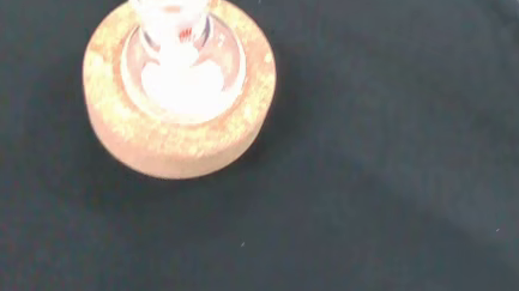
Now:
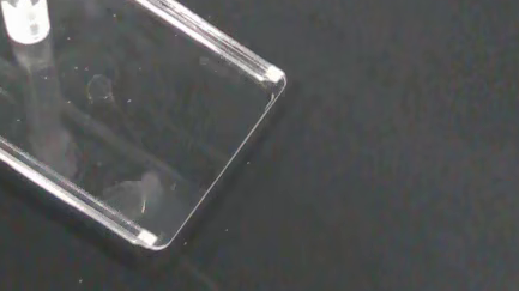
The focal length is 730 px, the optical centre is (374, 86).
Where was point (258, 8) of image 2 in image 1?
out of view
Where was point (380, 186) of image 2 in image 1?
out of view
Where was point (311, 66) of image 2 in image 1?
out of view
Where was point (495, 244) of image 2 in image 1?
out of view
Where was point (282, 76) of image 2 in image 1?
out of view
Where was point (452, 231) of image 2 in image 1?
out of view
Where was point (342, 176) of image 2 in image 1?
out of view
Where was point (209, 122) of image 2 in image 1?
out of view
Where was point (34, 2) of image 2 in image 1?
out of view
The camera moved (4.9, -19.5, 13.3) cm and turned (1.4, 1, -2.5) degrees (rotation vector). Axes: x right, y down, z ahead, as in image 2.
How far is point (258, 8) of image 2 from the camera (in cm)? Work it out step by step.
In image 1: out of view, so can't triangulate
Estimated depth ≈ 35.5 cm
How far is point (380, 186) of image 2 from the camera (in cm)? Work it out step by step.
In image 1: out of view, so can't triangulate
Estimated depth ≈ 33.6 cm
